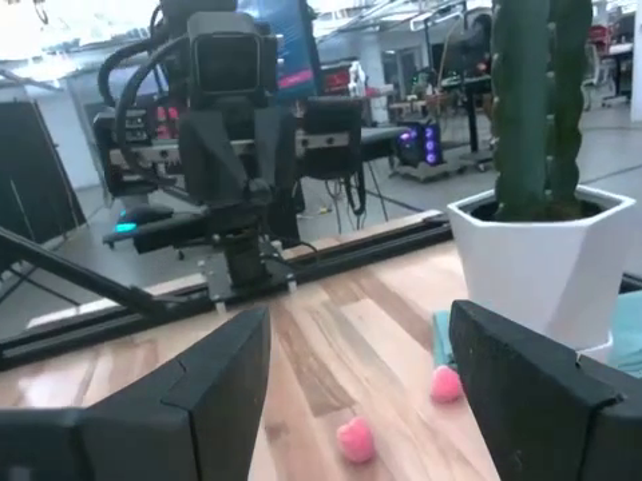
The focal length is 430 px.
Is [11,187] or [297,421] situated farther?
[11,187]

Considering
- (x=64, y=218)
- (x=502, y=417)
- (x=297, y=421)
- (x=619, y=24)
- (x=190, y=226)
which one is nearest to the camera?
(x=502, y=417)

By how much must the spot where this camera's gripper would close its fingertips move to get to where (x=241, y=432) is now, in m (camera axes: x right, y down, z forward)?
(-0.025, 0.016, -0.030)

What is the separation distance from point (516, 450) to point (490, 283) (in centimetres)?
30.0

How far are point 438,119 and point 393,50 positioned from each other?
100.0 cm

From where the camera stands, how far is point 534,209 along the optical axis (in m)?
0.355

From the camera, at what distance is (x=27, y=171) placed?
4.250m

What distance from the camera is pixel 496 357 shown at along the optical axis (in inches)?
3.24

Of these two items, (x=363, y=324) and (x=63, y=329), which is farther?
(x=63, y=329)

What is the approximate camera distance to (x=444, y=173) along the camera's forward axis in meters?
4.712

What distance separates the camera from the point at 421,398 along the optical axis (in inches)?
14.84

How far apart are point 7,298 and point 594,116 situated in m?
7.235

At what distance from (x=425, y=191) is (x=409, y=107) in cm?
144.1

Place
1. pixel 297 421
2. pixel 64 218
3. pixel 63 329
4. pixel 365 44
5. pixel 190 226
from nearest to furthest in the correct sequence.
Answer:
pixel 297 421 < pixel 63 329 < pixel 190 226 < pixel 64 218 < pixel 365 44

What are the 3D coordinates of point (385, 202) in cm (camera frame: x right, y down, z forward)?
(60.5, -35.5, 405.4)

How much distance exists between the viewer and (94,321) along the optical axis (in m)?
0.627

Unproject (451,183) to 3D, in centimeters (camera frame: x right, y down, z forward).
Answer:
(131.2, -57.1, 436.5)

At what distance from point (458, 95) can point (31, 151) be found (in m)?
4.741

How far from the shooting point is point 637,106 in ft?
17.326

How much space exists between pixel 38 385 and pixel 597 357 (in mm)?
595

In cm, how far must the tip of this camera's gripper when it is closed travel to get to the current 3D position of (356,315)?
43.7

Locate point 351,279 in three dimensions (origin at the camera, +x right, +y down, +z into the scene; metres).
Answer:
(0.045, 0.059, 0.644)

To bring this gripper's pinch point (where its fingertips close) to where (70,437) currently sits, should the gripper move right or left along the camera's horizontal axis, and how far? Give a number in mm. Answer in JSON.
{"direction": "left", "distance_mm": 31}

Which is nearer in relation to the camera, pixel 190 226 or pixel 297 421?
pixel 297 421

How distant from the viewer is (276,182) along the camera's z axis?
256 millimetres

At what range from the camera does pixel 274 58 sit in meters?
0.316

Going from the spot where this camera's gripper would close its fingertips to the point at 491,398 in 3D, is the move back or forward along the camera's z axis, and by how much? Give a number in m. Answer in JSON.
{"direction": "back", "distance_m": 0.024}
